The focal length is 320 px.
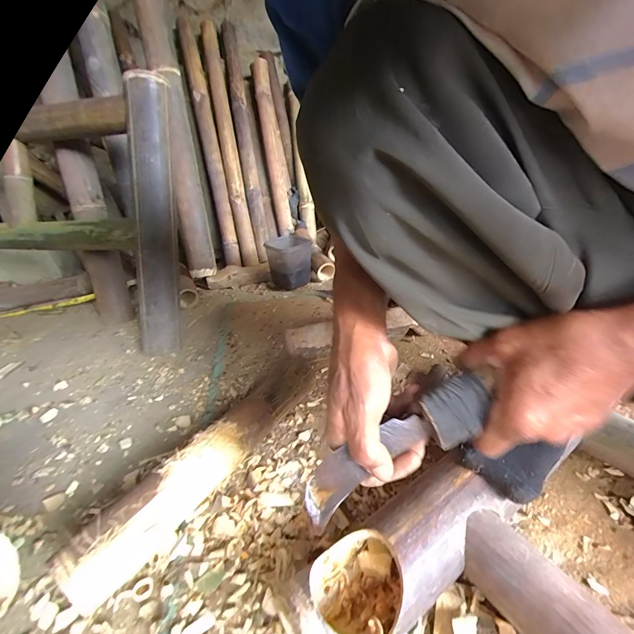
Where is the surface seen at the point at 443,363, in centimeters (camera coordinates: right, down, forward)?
(23.2, 8.6, 59.2)

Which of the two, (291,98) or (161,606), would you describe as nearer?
(161,606)

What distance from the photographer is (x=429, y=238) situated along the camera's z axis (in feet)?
0.62

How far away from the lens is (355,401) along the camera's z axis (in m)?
0.25

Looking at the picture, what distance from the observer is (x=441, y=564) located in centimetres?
26.8

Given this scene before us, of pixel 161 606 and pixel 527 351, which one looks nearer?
pixel 527 351

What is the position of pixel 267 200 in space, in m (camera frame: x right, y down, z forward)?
(-0.169, -0.397, 1.099)

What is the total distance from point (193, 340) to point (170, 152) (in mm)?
363

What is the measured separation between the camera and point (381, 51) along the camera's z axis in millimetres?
145

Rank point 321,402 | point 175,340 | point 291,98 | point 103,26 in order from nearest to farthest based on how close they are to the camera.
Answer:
point 321,402, point 175,340, point 103,26, point 291,98

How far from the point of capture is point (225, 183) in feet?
3.46

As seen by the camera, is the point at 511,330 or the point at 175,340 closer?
the point at 511,330

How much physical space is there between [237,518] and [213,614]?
0.08 meters

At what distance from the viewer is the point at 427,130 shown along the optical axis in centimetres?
14.7

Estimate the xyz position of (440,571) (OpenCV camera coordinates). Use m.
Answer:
(0.101, 0.209, 0.266)

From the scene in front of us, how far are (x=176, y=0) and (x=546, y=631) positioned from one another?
1647 mm

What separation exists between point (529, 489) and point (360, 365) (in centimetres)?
20.2

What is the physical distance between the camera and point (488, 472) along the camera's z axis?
1.018 ft

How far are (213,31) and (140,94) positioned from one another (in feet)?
2.58

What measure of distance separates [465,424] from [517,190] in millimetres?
178

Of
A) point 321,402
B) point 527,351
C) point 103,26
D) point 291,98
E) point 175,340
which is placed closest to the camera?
point 527,351

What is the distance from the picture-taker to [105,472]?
42.9 centimetres

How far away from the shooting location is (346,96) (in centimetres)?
15.9
